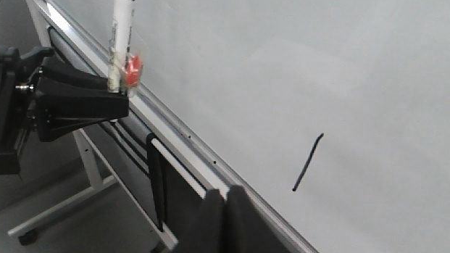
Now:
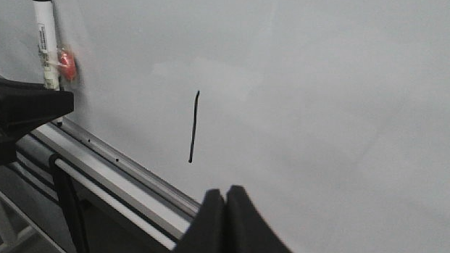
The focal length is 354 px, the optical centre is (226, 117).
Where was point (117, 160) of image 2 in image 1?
[214, 162]
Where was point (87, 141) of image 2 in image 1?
[187, 137]
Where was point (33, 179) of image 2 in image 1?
[128, 148]
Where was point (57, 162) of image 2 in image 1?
[153, 141]
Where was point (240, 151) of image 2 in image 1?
[357, 200]
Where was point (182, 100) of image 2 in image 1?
[299, 134]
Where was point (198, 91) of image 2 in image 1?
[321, 133]
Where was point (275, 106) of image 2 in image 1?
[414, 175]
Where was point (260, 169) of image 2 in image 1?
[376, 225]
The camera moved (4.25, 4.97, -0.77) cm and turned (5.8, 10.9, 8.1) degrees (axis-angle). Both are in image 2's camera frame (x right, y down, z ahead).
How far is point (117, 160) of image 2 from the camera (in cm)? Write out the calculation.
Match in image 1: (214, 162)
Lens distortion: small
Corrected for the turn = (214, 162) rotated by (-5.8, -10.9, -8.1) degrees = (154, 207)
Shift in y = 207 - 160 = 47 px
Pixels from centre = 207 - 117 = 90 px
Depth = (focal length · move down - pixels from centre · move ahead) / shift = (354 · 4.97 - 90 · (-0.77)) / 47 = (1759.38 - (-69.3)) / 47 = 1828.68 / 47 = 38.9 cm
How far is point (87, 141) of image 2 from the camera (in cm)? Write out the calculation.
Match in image 1: (187, 137)
Lens distortion: small
Corrected for the turn = (187, 137) rotated by (-5.8, -10.9, -8.1) degrees = (122, 185)
Shift in y = 185 - 141 = 44 px
Pixels from centre = 185 - 117 = 68 px
Depth = (focal length · move down - pixels from centre · move ahead) / shift = (354 · 4.97 - 68 · (-0.77)) / 44 = (1759.38 - (-52.36)) / 44 = 1811.74 / 44 = 41.2 cm
